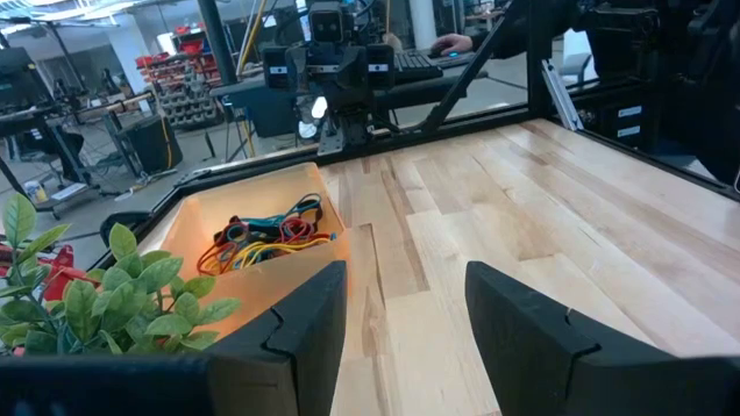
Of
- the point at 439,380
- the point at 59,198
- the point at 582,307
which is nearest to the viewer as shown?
the point at 439,380

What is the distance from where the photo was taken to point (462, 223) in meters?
0.337

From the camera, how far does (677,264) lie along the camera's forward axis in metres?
0.250

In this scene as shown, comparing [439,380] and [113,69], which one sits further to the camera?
[113,69]

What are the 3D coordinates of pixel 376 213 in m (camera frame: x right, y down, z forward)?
(0.006, 0.005, 0.378)

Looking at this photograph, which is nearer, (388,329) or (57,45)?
(388,329)

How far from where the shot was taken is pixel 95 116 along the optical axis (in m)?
3.201

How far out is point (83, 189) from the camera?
2987 mm

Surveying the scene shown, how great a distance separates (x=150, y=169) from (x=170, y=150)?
220 millimetres

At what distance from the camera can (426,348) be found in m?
0.235

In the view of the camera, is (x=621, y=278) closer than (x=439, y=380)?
No

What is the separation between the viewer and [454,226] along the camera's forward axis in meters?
0.336

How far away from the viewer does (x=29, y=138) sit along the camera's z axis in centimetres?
306.8

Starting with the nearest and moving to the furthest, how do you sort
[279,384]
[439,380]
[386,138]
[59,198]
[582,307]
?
[279,384], [439,380], [582,307], [386,138], [59,198]

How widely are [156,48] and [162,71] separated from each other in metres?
0.251

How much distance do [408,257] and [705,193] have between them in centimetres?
24.9

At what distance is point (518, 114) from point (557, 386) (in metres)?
0.503

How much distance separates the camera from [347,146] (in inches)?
20.92

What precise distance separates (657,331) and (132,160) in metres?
3.640

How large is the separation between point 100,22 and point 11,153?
1.314 meters

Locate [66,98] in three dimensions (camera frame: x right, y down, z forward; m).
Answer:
(-2.538, -0.921, 3.152)

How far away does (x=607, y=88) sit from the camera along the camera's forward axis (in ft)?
2.126

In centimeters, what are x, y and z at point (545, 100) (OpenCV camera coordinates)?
(25.6, -15.7, 54.8)
